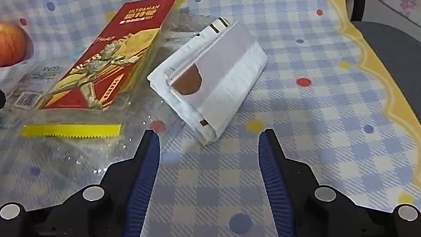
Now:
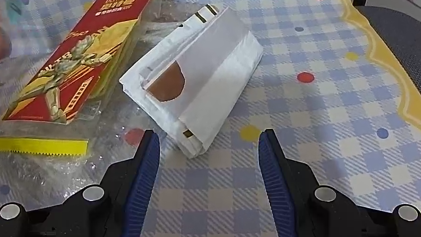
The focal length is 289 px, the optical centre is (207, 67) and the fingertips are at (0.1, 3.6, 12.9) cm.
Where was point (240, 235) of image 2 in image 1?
[246, 207]
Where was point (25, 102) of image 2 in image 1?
[60, 94]
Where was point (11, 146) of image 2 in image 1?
[46, 131]
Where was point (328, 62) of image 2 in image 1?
[323, 69]
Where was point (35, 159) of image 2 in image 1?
[71, 142]
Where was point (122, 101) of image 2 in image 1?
[148, 95]
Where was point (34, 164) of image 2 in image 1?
[70, 146]
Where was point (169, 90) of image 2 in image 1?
[189, 86]
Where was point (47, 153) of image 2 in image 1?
[82, 136]
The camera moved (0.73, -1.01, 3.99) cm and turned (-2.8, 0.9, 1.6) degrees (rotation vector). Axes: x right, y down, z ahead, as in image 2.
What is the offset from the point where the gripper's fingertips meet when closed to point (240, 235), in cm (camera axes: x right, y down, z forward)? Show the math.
In image 1: (246, 207)
Lens distortion: too large to triangulate
Depth ≈ 14.4 cm
Right of the camera ≈ 1.9 cm
Down from the camera ≈ 9.6 cm
Offset = (right, down, depth) - fingertips = (1.9, 9.6, 14.4) - (0.1, 3.6, 12.9) = (1.8, 6.0, 1.5) cm
Would closing now pinch that exact spot? no
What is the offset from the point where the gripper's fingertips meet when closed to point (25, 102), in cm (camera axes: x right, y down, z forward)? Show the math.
In image 1: (60, 94)
Lens distortion: too large to triangulate
Depth ≈ 18.1 cm
Right of the camera ≈ -13.4 cm
Down from the camera ≈ 2.6 cm
Offset = (right, down, depth) - fingertips = (-13.4, 2.6, 18.1) - (0.1, 3.6, 12.9) = (-13.5, -1.0, 5.2) cm
Would closing now pinch that exact spot? no
